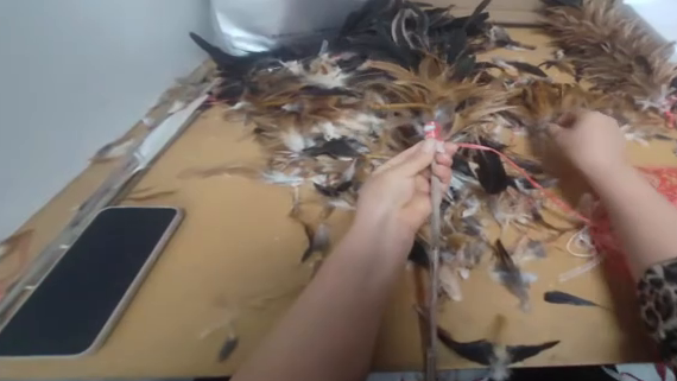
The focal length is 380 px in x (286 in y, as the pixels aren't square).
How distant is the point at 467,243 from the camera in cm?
38.7

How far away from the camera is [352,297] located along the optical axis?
31.1cm

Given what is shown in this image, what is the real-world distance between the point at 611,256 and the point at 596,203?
3.01 inches

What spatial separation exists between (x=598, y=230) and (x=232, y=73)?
57.3cm

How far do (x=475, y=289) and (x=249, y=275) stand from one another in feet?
0.704

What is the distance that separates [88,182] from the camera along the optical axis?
1.717 ft

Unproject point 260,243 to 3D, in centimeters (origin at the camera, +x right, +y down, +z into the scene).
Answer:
(-7.0, 6.6, 44.3)

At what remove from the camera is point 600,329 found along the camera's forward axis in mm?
317

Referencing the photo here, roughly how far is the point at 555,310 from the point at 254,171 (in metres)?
0.379

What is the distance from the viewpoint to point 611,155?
0.317 metres

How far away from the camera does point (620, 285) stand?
0.326 m

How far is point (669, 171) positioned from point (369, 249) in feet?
1.263

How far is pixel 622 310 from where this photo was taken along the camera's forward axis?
318mm

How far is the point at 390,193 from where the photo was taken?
1.047 ft

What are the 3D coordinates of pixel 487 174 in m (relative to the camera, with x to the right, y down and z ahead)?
(0.168, -0.020, 0.413)

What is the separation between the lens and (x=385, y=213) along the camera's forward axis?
12.46 inches

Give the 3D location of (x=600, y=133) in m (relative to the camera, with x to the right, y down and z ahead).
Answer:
(0.265, -0.072, 0.325)
